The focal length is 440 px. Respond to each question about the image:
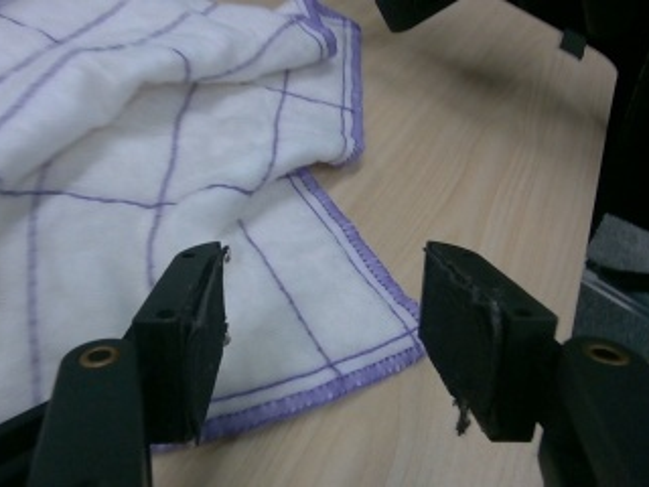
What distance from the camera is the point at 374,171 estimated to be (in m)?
0.22

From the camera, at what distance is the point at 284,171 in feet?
0.63

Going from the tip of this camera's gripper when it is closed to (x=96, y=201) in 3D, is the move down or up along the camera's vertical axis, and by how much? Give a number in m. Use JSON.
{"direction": "up", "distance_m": 0.023}

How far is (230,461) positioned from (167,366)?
7.1 centimetres

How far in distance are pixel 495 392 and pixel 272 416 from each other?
0.08 m

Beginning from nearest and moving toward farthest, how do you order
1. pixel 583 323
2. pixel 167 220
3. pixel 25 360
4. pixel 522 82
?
pixel 25 360 < pixel 167 220 < pixel 522 82 < pixel 583 323

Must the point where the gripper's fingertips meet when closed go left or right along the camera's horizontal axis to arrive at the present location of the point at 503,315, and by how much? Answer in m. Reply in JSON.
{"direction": "right", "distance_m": 0.029}

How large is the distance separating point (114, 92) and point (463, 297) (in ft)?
0.52

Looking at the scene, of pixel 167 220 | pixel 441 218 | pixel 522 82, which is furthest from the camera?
pixel 522 82

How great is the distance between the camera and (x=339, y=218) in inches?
7.49

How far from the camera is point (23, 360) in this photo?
0.12m

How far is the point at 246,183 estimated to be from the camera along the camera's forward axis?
183 mm

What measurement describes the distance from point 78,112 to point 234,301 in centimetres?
10.1

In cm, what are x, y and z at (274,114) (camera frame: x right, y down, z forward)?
(-2.5, -6.3, 21.5)

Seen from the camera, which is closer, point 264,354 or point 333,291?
point 264,354

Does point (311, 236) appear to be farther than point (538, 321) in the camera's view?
Yes

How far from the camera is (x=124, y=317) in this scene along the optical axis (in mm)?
136

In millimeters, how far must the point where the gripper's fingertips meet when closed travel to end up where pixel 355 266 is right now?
66

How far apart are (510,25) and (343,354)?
34.6 cm

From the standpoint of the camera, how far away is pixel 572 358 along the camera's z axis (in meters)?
0.07

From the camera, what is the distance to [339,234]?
0.18 m

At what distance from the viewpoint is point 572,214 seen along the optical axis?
0.25 m

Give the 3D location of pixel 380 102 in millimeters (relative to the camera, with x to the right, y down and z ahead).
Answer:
(31, -80, 252)

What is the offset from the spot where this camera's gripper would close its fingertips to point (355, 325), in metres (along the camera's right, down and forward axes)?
(0.011, 0.023, 0.048)

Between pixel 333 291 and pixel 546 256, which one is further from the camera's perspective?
pixel 546 256

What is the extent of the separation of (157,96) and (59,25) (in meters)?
0.07

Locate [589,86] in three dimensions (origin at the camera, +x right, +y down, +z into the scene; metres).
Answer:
(0.203, -0.121, 0.354)
